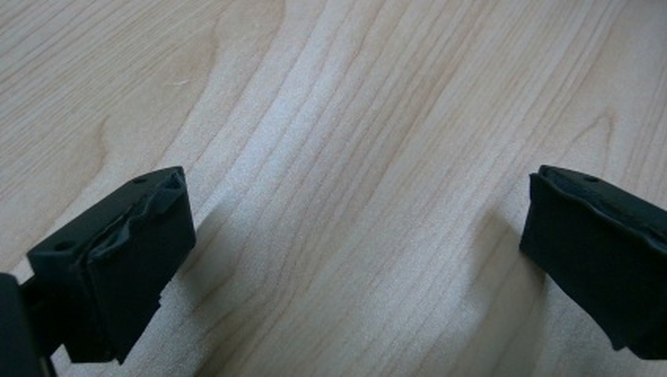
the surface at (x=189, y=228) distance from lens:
8.5 cm
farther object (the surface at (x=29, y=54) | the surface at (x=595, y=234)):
the surface at (x=29, y=54)
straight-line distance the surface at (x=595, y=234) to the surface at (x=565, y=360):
3.7 cm
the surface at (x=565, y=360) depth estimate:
8.3 cm
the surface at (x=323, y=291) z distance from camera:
8.9 cm
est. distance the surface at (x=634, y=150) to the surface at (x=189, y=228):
13.3 cm
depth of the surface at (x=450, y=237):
9.4 cm
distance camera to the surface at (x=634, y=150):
10.5 cm
